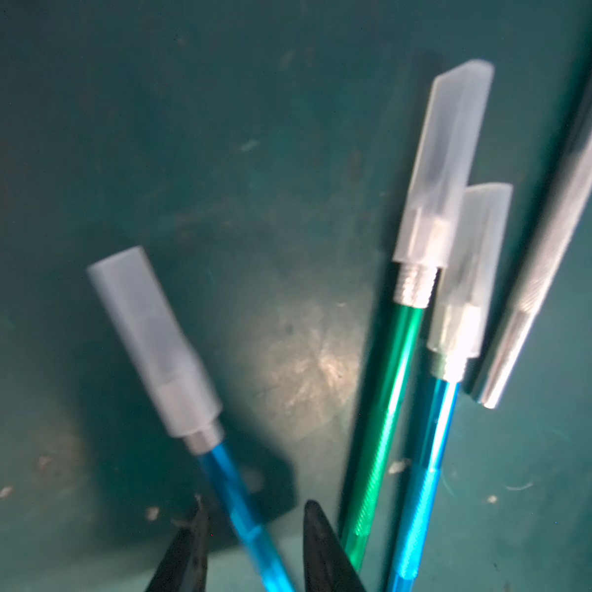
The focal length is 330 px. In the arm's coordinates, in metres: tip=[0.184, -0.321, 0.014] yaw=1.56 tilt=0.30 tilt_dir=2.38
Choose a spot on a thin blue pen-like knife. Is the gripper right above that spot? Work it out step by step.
Thin blue pen-like knife: at (225, 479)
Where the gripper would land: (255, 502)
Gap right in the picture ≈ -0.009 m
Gap up in the picture ≈ 0.010 m
Picture right, in the arm's axes = (cos(yaw), sin(yaw)) = (cos(1.56), sin(1.56)) = (0.011, 1.000)
Picture up, in the arm's axes = (-sin(yaw), cos(yaw)) = (-1.000, 0.011)
Move = gap right * picture right + gap up * picture up = -0.009 * (0.011, 1.000) + 0.010 * (-1.000, 0.011) = (-0.010, -0.009) m
Goal = tip + move = (0.184, -0.321) + (-0.010, -0.009) = (0.174, -0.330) m
Distance to move = sqrt((-0.010)^2 + (-0.009)^2) = 0.013 m
Lined up (within 0.02 m)? 0.013 < 0.02, so yes
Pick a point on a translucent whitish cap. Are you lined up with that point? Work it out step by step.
Translucent whitish cap: at (153, 343)
Where the gripper would land: (255, 502)
Gap right in the picture ≈ -0.026 m
Gap up in the picture ≈ 0.047 m
Picture right, in the arm's axes = (cos(yaw), sin(yaw)) = (cos(1.56), sin(1.56)) = (0.011, 1.000)
Picture up, in the arm's axes = (-sin(yaw), cos(yaw)) = (-1.000, 0.011)
Move = gap right * picture right + gap up * picture up = -0.026 * (0.011, 1.000) + 0.047 * (-1.000, 0.011) = (-0.047, -0.025) m
Goal = tip + move = (0.184, -0.321) + (-0.047, -0.025) = (0.137, -0.346) m
Distance to move = sqrt((-0.047)^2 + (-0.025)^2) = 0.053 m
Lined up (within 0.02 m)? 0.053 >= 0.02, so no
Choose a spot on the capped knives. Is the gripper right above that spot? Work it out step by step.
Capped knives: at (384, 410)
Where the gripper would land: (255, 502)
Gap right in the picture ≈ 0.036 m
Gap up in the picture ≈ 0.025 m
Picture right, in the arm's axes = (cos(yaw), sin(yaw)) = (cos(1.56), sin(1.56)) = (0.011, 1.000)
Picture up, in the arm's axes = (-sin(yaw), cos(yaw)) = (-1.000, 0.011)
Move = gap right * picture right + gap up * picture up = 0.036 * (0.011, 1.000) + 0.025 * (-1.000, 0.011) = (-0.025, 0.036) m
Goal = tip + move = (0.184, -0.321) + (-0.025, 0.036) = (0.159, -0.285) m
Distance to move = sqrt((-0.025)^2 + 0.036^2) = 0.044 m
Lined up (within 0.02 m)? 0.044 >= 0.02, so no
